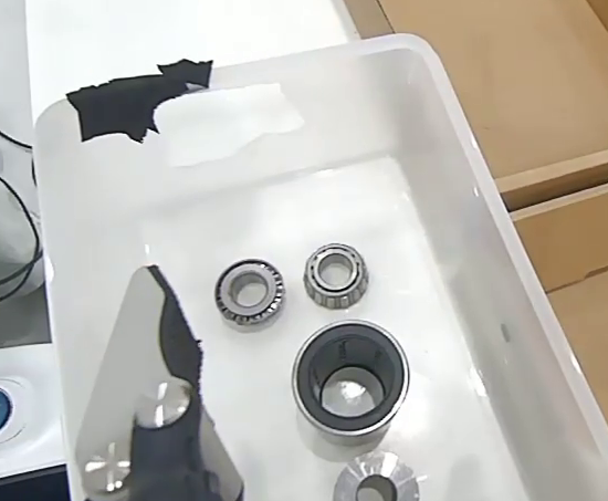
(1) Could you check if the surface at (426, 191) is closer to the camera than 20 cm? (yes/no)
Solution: No
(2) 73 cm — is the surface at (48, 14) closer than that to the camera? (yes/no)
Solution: Yes
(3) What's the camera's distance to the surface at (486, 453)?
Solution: The surface at (486, 453) sits about 27.7 cm away.
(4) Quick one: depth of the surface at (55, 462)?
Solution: Estimated at 55.1 cm.
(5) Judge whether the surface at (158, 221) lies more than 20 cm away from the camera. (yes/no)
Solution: Yes
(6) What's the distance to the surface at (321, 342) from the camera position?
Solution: Around 24.7 cm.
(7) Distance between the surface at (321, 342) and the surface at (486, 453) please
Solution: Approximately 11.8 cm.
